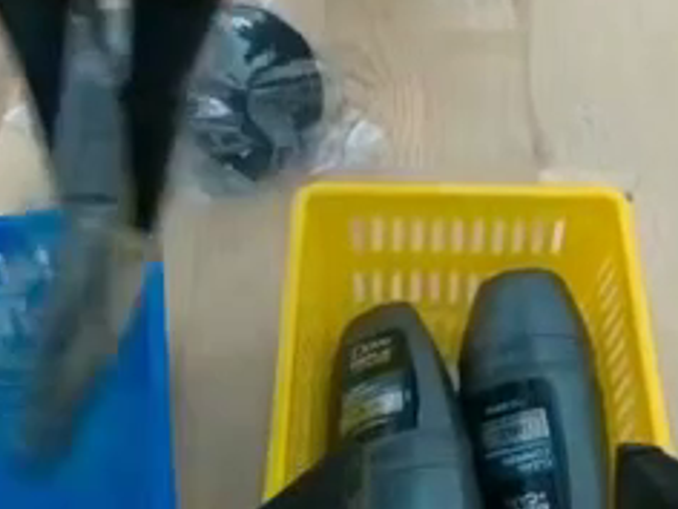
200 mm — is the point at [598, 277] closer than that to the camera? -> no
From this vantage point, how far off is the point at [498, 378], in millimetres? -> 291 mm
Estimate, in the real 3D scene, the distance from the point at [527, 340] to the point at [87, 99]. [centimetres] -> 15.6 cm
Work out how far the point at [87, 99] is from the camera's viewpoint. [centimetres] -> 20.3 cm
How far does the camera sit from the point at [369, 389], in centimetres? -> 29.6 cm
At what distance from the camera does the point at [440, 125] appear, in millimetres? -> 418 mm
